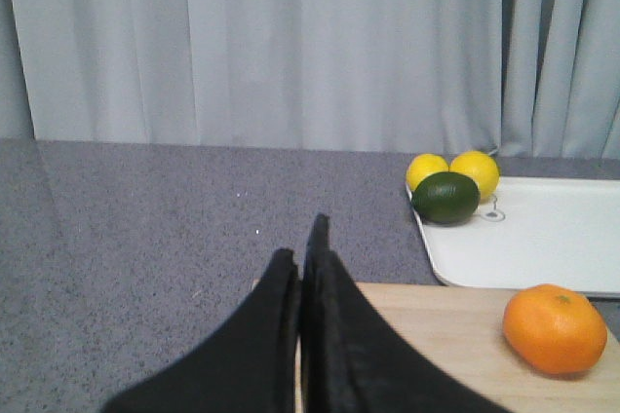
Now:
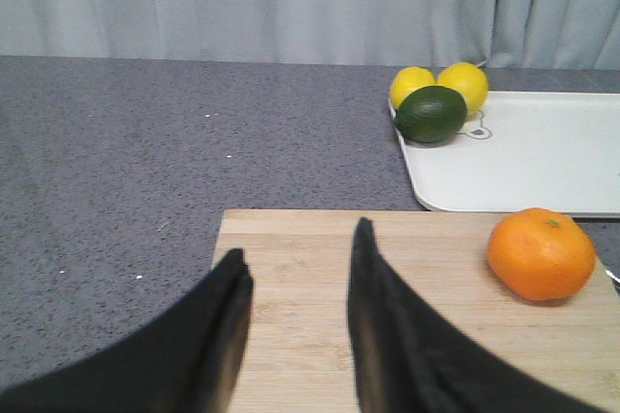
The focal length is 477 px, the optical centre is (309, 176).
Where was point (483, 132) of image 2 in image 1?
[496, 215]
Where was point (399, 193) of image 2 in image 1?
[417, 269]
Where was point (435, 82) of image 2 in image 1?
[448, 168]
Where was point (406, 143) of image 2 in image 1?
[424, 223]
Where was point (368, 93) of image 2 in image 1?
[386, 177]
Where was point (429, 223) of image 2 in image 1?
[447, 298]
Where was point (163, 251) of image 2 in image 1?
[197, 317]
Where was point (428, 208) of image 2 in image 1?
[446, 284]
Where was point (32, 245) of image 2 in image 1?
[77, 310]
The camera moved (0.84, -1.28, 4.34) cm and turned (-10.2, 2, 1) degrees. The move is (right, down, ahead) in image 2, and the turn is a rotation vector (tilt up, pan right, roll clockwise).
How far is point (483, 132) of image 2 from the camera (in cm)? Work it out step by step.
Match in image 1: (496, 215)
Lens distortion: small
Without the rotation = (496, 215) rotated by (10.2, -2, -1) degrees = (477, 127)
Parallax in x = 477 − 483 = -6 px, too small to triangulate
Depth by eye ≈ 60.1 cm
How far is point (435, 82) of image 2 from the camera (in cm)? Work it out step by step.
Match in image 1: (448, 168)
Lens distortion: small
Without the rotation = (448, 168) rotated by (10.2, -2, -1) degrees = (432, 80)
Parallax in x = 432 − 435 = -3 px, too small to triangulate
Depth by eye ≈ 61.6 cm
